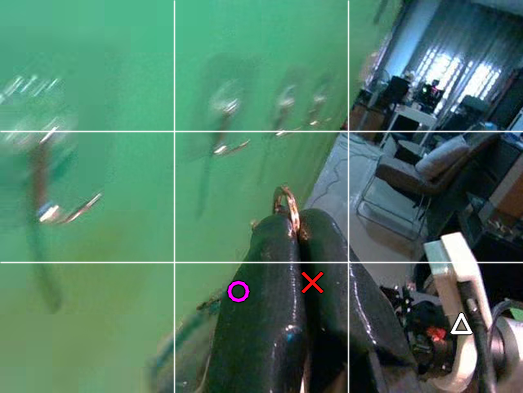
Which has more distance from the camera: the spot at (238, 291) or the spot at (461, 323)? spot at (461, 323)
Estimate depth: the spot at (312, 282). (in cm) 6.9
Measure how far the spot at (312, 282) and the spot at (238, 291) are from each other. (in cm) 1.5
